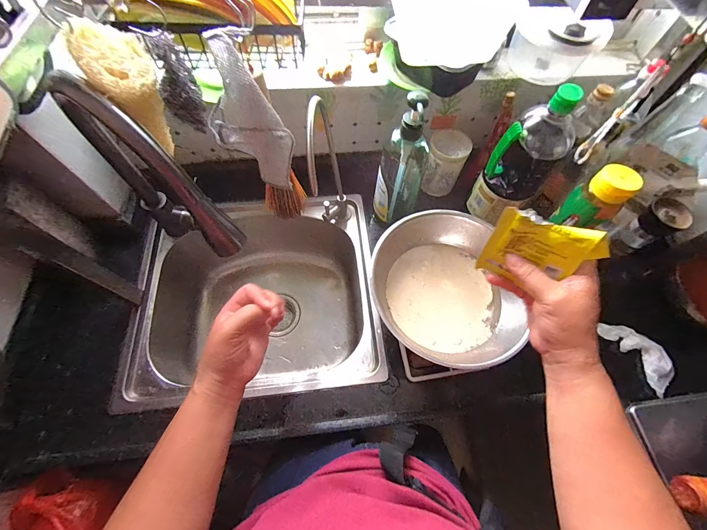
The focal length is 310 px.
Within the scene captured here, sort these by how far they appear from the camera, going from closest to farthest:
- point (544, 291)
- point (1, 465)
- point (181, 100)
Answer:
1. point (544, 291)
2. point (181, 100)
3. point (1, 465)

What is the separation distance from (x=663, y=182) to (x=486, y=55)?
41.0cm

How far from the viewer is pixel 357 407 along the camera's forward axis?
511 millimetres

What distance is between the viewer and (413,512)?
283mm

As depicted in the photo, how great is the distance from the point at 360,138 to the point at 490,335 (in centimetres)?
47.3

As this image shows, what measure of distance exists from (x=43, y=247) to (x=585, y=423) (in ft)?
2.625

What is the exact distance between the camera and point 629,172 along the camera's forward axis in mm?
429

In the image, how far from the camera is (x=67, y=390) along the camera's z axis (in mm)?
511

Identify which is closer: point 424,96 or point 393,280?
point 424,96

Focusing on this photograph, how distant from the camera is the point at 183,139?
61.8 centimetres

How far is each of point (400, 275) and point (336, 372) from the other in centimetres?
21.0

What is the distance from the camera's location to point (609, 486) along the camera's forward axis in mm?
259

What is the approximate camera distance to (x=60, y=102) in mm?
384

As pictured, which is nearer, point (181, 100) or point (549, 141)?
point (181, 100)

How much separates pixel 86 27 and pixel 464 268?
599mm

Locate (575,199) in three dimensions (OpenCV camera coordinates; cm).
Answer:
(35.0, -10.3, 48.0)

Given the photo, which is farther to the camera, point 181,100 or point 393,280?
point 393,280

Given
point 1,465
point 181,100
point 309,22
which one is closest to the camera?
point 181,100

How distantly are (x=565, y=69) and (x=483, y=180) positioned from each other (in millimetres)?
251

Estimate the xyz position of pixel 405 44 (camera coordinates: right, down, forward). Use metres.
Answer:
(0.079, -0.339, 0.468)

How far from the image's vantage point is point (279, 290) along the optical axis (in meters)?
0.820

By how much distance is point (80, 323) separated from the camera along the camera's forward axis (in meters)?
0.555

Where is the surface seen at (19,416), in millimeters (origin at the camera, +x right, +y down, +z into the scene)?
(-513, 233, 469)
